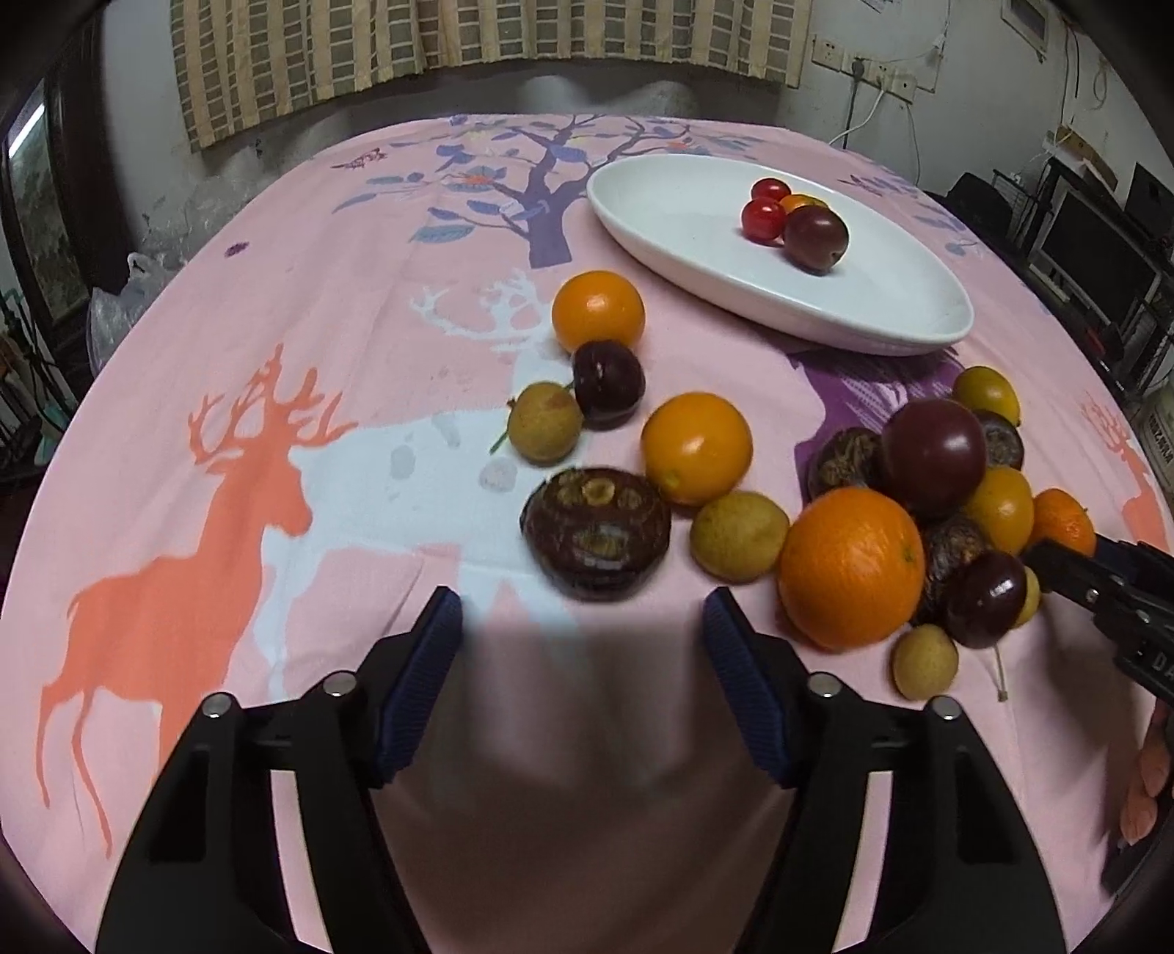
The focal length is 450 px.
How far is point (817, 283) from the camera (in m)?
0.224
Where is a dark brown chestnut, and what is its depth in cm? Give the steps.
Location: (596, 533)
Endpoints: (545, 480), (649, 575)
Span in the image = sqrt((649 - 545)^2 + (575 - 480)^2) = 141 px
Real span: about 3.9 cm
Distance from the camera = focal length * real span / span in the image = 450 * 3.9 / 141 = 12.4 cm
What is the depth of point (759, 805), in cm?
8.9
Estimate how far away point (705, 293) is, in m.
0.181
